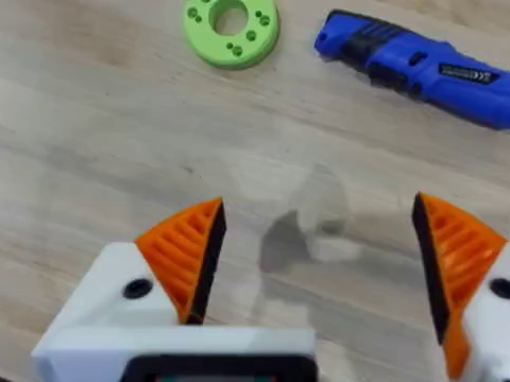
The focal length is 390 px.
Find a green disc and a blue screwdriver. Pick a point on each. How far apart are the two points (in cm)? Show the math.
Green disc: at (233, 52), depth ≈ 36.2 cm
Blue screwdriver: at (414, 64), depth ≈ 33.1 cm
Offset in the image plane ≈ 16.2 cm
Depth offset = 36.2 - 33.1 = 3.1 cm
Straight-line distance = √(offset in the image plane² + depth offset²) = √(16.2² + 3.1²) = 16.5 cm
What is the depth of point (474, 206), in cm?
35.9
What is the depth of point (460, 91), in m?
0.33
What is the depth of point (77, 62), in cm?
38.6
